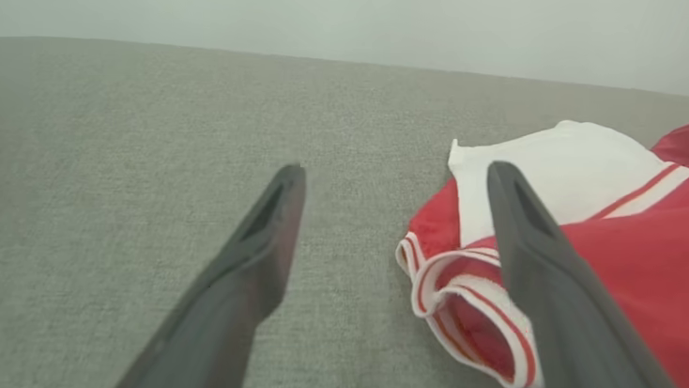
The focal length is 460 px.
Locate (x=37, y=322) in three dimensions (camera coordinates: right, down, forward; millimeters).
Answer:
(-124, 52, 198)

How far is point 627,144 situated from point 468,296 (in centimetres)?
18.2

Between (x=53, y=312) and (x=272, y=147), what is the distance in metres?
0.145

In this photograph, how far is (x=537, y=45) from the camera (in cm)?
62.6

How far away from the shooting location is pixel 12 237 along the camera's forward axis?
8.99 inches

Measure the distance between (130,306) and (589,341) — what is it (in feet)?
0.627

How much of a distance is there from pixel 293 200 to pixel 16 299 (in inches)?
6.63

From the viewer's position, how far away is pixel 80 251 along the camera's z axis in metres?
0.225

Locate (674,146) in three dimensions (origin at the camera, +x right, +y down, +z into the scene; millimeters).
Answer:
(232, -33, 295)

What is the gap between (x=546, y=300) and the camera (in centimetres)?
7.5

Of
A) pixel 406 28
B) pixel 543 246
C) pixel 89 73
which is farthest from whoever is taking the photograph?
pixel 406 28

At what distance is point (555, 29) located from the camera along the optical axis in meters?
0.614

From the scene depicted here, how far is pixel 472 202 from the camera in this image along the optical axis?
0.766 ft

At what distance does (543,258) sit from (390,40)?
0.580 metres

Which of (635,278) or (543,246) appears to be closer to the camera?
(543,246)

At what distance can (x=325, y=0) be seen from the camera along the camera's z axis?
57.8 cm

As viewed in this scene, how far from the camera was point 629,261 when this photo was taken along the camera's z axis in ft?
0.621

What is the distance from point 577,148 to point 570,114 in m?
0.149

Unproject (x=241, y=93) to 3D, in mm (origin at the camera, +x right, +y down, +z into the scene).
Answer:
(-78, -78, 356)

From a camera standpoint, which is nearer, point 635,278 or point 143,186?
point 635,278

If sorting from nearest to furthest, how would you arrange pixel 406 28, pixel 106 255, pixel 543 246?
pixel 543 246
pixel 106 255
pixel 406 28

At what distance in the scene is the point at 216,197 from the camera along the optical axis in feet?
0.844

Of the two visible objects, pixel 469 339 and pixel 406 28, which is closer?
pixel 469 339
